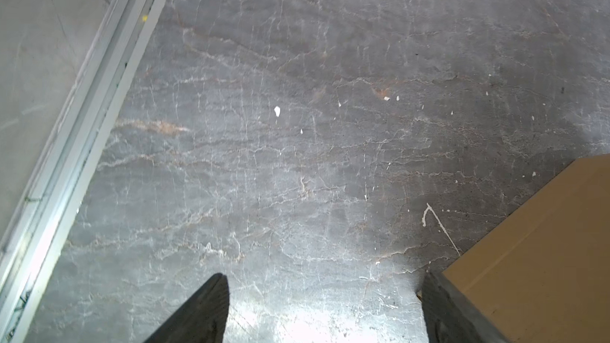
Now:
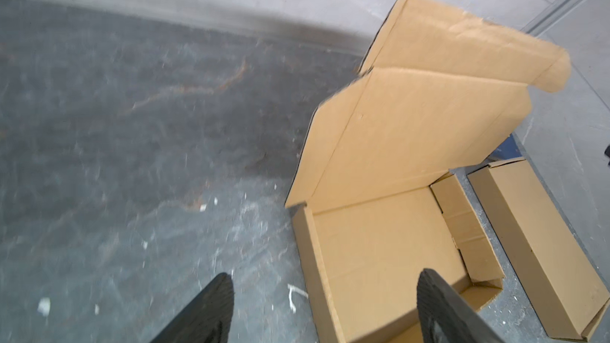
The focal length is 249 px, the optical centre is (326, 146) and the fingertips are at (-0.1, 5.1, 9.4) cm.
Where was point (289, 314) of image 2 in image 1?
[419, 225]
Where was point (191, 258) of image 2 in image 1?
[365, 133]
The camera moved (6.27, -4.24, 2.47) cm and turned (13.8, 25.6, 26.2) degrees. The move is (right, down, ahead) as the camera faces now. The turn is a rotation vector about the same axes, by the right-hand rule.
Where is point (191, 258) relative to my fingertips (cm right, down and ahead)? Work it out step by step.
Same point in image 1: (365, 133)
Lens distortion: small
Without the rotation = (365, 133) rotated by (-13.8, -25.6, -26.2) degrees = (259, 203)
Disparity in x = 259 - 191 = 68 px
Pixels from centre = 259 - 326 = -67 px
Depth = (focal length * move right - pixels from centre * move ahead) / disparity = (249 * 6.27 - (-67) * 2.47) / 68 = (1561.23 - (-165.49)) / 68 = 1726.72 / 68 = 25.4 cm
Right of the camera ≈ -13.8 cm
Down from the camera ≈ 10.6 cm
From the fingertips = (right, down, depth) - fingertips = (-13.8, 10.6, 25.4) - (-0.1, 5.1, 9.4) = (-13.7, 5.5, 16.0) cm
Between the fingers? no
